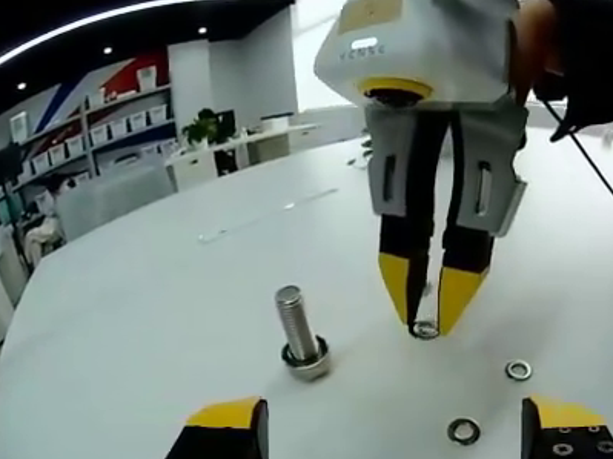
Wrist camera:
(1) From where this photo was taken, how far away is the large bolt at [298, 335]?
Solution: It's roughly 208mm from the lens.
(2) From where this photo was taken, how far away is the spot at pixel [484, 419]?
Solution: It's roughly 146mm from the lens.
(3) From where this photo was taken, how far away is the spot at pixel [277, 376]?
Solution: It's roughly 225mm from the lens.
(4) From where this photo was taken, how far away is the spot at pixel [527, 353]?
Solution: It's roughly 181mm from the lens.
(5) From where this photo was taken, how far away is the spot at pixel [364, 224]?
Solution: It's roughly 467mm from the lens.
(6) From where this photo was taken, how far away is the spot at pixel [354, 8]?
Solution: It's roughly 97mm from the lens.
